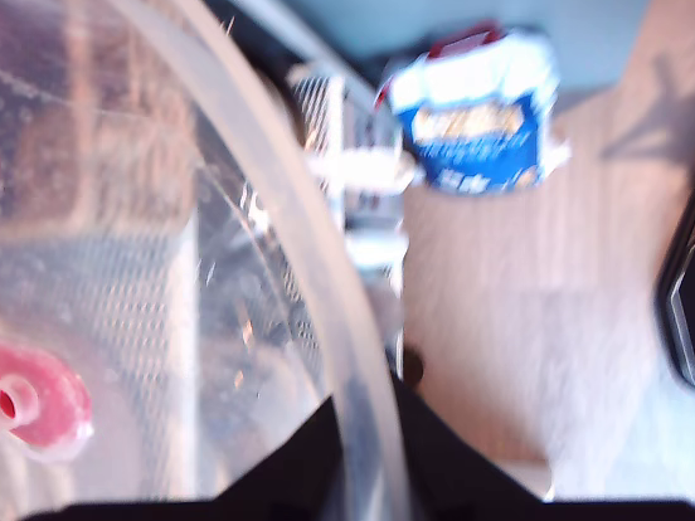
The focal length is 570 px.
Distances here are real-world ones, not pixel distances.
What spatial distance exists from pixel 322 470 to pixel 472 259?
3.405 feet

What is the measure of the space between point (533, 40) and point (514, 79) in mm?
61

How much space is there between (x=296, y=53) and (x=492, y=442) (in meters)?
0.798

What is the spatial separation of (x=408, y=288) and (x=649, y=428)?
1.605 feet

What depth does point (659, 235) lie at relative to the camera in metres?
0.956

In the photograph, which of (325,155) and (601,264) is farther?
(601,264)

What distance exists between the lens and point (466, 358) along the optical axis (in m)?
1.102

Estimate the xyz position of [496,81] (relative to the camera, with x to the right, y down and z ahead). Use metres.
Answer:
(0.211, -0.254, 0.807)

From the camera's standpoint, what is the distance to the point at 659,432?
0.966 meters

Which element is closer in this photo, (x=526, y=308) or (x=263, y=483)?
(x=263, y=483)

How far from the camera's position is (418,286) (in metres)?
1.134

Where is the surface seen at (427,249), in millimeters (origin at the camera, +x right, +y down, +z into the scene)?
(159, -21, 1125)

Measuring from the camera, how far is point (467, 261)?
109.8 cm

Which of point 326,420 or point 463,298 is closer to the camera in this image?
point 326,420

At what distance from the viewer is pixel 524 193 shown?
105.0 centimetres

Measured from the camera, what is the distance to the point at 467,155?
3.141 ft

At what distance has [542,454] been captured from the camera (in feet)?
3.441
